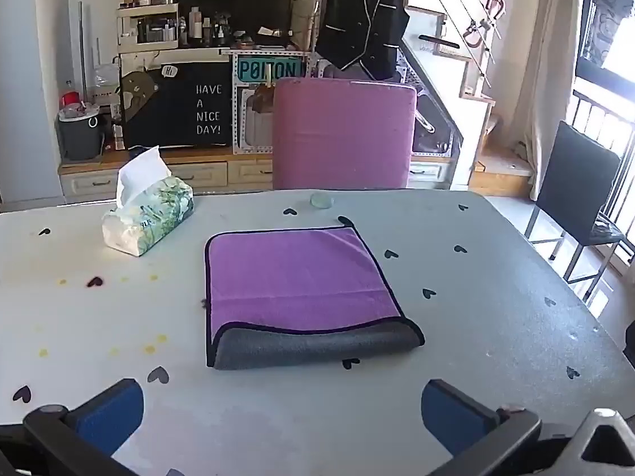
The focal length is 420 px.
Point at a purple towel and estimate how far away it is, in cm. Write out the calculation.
Location: (300, 290)
Endpoints: (204, 308), (391, 290)
Size in pixels = sqrt((391 - 204)^2 + (308 - 290)^2) = 188 px
Actual size: about 29.9 cm
Depth = focal length * actual size / size in pixels = 420 * 29.9 / 188 = 66.8 cm
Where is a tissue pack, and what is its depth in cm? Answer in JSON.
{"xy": [148, 223], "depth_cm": 69.2}
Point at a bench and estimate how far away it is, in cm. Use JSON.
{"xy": [57, 324], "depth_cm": 57.2}
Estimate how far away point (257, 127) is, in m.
2.183
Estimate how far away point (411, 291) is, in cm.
68.3
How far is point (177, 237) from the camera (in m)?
0.764
